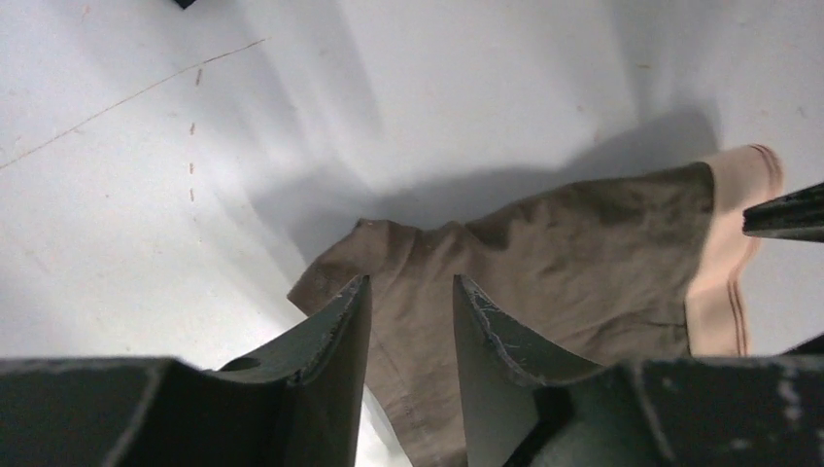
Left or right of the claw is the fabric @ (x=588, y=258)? right
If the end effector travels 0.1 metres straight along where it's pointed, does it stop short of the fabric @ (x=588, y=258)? no
